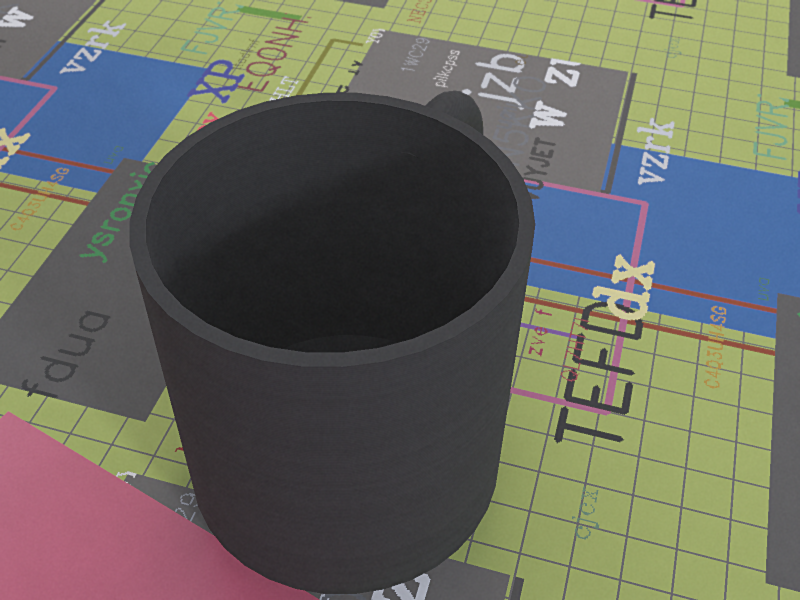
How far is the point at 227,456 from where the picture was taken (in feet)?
0.62

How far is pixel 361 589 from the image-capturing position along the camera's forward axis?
8.55 inches

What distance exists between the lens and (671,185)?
0.32 meters

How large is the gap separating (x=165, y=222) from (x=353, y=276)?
64 mm

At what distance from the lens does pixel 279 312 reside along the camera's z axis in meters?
0.25

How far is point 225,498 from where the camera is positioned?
203 millimetres

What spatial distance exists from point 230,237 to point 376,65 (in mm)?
157

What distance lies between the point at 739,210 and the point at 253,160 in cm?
16.7

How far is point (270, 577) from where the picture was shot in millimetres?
219

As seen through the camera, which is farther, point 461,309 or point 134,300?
point 134,300

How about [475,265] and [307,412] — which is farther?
[475,265]

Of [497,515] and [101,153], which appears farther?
[101,153]

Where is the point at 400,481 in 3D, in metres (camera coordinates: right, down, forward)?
(0.000, 0.035, 0.189)

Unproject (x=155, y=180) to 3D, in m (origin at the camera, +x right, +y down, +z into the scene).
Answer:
(-0.047, -0.023, 0.190)

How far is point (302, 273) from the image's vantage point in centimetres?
24.4

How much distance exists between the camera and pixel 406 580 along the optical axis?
0.721 feet

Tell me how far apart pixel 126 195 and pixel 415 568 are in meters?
0.16

